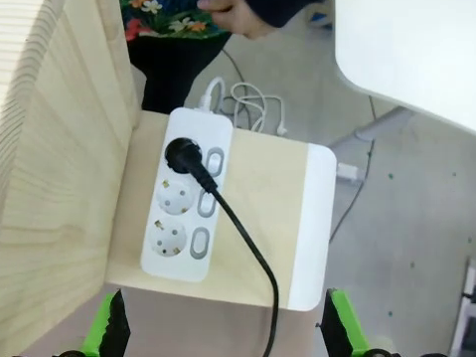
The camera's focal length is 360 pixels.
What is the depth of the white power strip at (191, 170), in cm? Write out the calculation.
Actual span ≈ 17.6 cm
Endpoints: (171, 278), (202, 111)
Apparent span = sqrt((202 - 171)^2 + (278 - 111)^2) = 170 px
Depth = focal length * actual span / apparent span = 360 * 17.6 / 170 = 37.3 cm
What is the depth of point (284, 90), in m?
1.418
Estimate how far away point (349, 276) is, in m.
1.378
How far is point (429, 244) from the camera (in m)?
1.449
